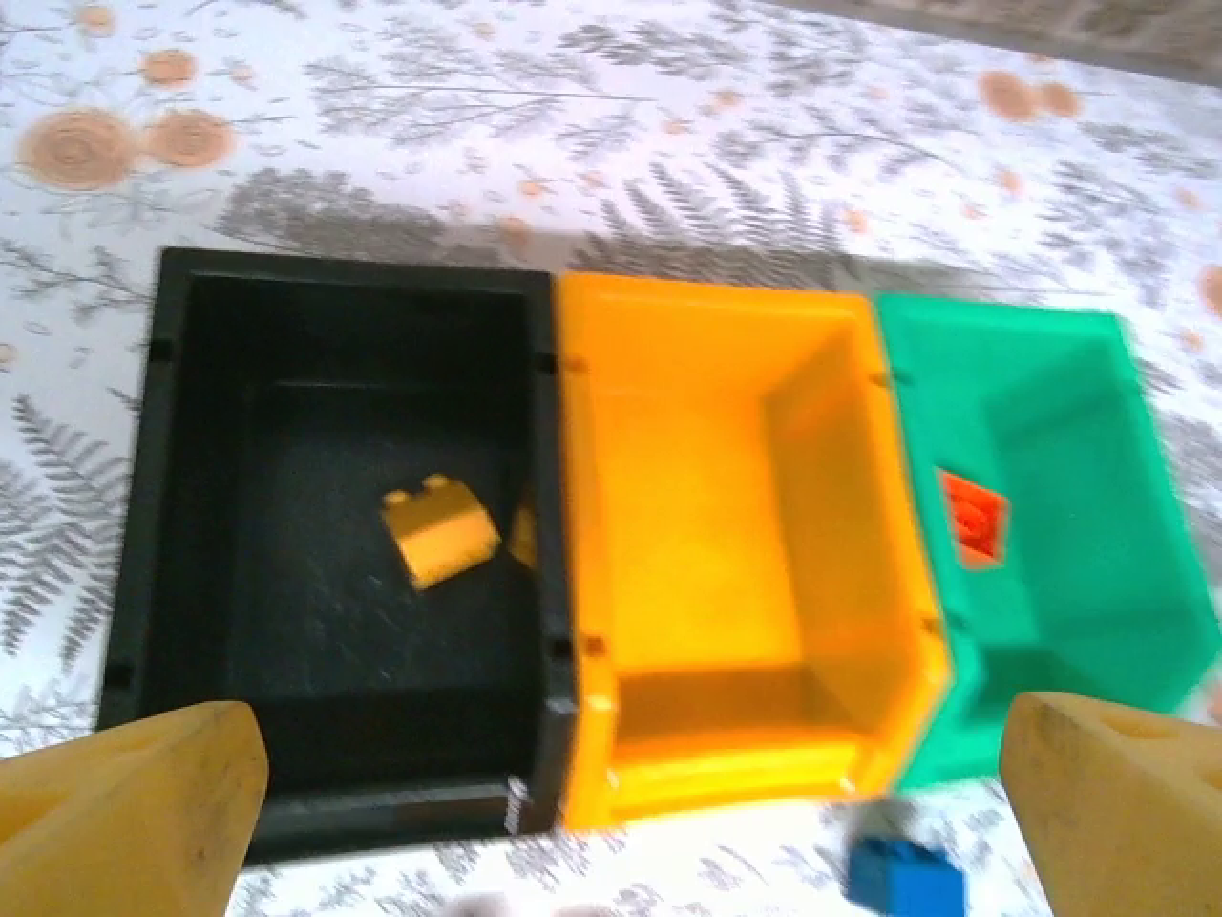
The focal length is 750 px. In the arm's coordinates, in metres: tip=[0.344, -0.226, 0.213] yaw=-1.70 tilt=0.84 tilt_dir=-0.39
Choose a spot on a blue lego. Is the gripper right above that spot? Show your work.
Blue lego: pixel (898, 877)
Spot straight below the gripper: (484, 735)
Gap right in the image ≈ 0.146 m
Gap up in the image ≈ -0.050 m
Image right, in the arm's axes = (cos(yaw), sin(yaw)) = (cos(-1.70), sin(-1.70)) = (-0.129, -0.992)
Image up, in the arm's axes = (-sin(yaw), cos(yaw)) = (0.992, -0.129)
Move = gap right × image right + gap up × image up = 0.146 × (-0.129, -0.992) + (-0.050) × (0.992, -0.129) = (-0.068, -0.138) m
Goal = tip + move = (0.344, -0.226) + (-0.068, -0.138) = (0.276, -0.364) m
Length of the move = √((-0.068)² + (-0.138)²) = 0.154 m
Lined up (within 0.02 m)? 0.154 ≥ 0.02, so no
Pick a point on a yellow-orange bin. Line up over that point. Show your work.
Yellow-orange bin: pixel (760, 648)
Spot straight below the gripper: (484, 735)
Gap right in the image ≈ 0.111 m
Gap up in the image ≈ 0.033 m
Image right, in the arm's axes = (cos(yaw), sin(yaw)) = (cos(-1.70), sin(-1.70)) = (-0.129, -0.992)
Image up, in the arm's axes = (-sin(yaw), cos(yaw)) = (0.992, -0.129)
Move = gap right × image right + gap up × image up = 0.111 × (-0.129, -0.992) + 0.033 × (0.992, -0.129) = (0.018, -0.114) m
Goal = tip + move = (0.344, -0.226) + (0.018, -0.114) = (0.362, -0.340) m
Length of the move = √(0.018² + (-0.114)²) = 0.115 m
Lined up already (within 0.02 m)? 0.115 ≥ 0.02, so no
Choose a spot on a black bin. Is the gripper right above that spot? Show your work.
Black bin: pixel (312, 386)
Spot straight below the gripper: (484, 735)
Gap right in the image ≈ -0.073 m
Gap up in the image ≈ 0.130 m
Image right, in the arm's axes = (cos(yaw), sin(yaw)) = (cos(-1.70), sin(-1.70)) = (-0.129, -0.992)
Image up, in the arm's axes = (-sin(yaw), cos(yaw)) = (0.992, -0.129)
Move = gap right × image right + gap up × image up = -0.073 × (-0.129, -0.992) + 0.130 × (0.992, -0.129) = (0.138, 0.056) m
Goal = tip + move = (0.344, -0.226) + (0.138, 0.056) = (0.482, -0.170) m
Length of the move = √(0.138² + 0.056²) = 0.149 m
Lined up (within 0.02 m)? 0.149 ≥ 0.02, so no
